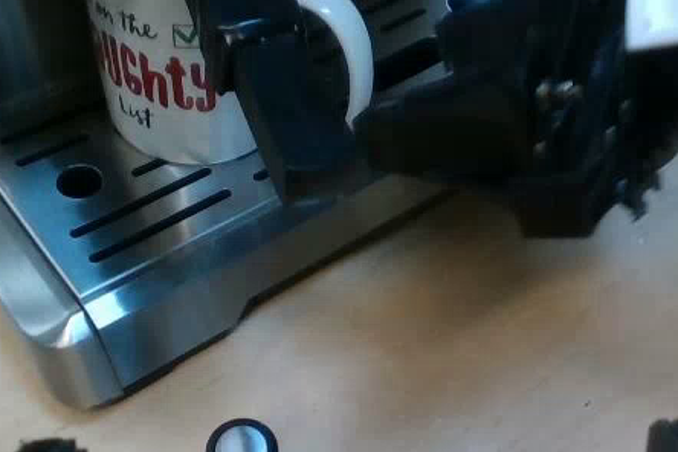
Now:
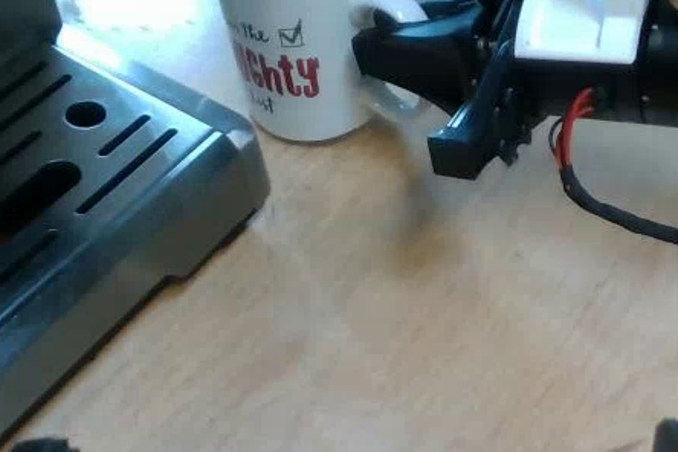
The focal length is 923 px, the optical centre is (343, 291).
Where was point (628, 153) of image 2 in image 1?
out of view
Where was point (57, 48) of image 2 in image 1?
out of view
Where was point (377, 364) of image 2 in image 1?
[673, 288]
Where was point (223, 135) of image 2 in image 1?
hidden
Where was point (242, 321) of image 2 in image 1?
hidden
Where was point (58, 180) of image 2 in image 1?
[430, 54]
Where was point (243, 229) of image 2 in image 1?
hidden
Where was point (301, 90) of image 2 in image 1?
hidden
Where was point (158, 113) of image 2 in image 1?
hidden
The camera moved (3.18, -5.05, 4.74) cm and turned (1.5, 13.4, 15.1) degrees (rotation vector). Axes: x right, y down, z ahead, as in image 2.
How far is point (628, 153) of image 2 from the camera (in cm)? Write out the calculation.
Same point in image 1: out of view, so can't triangulate
Depth ≈ 52.8 cm
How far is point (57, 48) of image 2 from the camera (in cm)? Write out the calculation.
Same point in image 1: out of view, so can't triangulate
Depth ≈ 45.9 cm
